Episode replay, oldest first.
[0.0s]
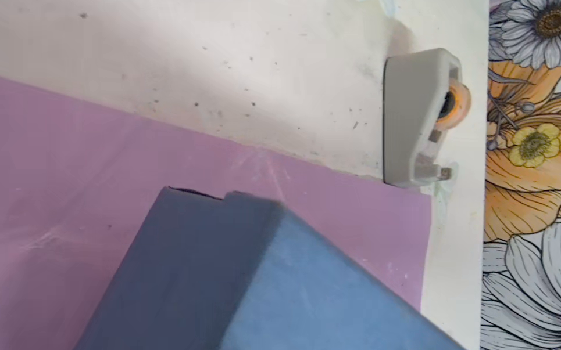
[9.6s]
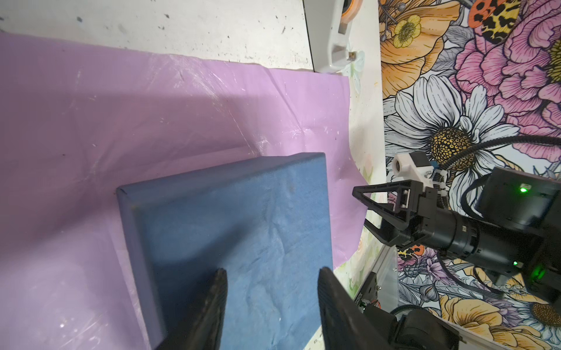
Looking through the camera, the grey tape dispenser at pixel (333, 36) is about 0.25 m away.
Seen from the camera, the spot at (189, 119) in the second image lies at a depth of 0.16 m.
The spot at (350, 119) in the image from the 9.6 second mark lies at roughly 0.37 m from the camera.
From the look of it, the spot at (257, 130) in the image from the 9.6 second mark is 0.20 m from the camera.
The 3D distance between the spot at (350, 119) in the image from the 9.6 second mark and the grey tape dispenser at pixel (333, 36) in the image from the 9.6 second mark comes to 0.15 m.
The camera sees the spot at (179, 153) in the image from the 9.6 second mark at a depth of 0.15 m.
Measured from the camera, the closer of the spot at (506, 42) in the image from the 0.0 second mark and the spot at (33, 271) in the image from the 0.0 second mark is the spot at (33, 271) in the image from the 0.0 second mark.
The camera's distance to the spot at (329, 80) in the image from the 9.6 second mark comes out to 0.29 m.
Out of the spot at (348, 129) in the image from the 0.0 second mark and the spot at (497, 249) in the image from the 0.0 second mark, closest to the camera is the spot at (348, 129) in the image from the 0.0 second mark.
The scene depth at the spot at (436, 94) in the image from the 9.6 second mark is 0.48 m.
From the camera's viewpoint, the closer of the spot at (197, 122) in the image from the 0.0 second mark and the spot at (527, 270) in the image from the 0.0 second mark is the spot at (197, 122) in the image from the 0.0 second mark.
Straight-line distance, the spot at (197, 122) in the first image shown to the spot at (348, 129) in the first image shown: 0.17 m.
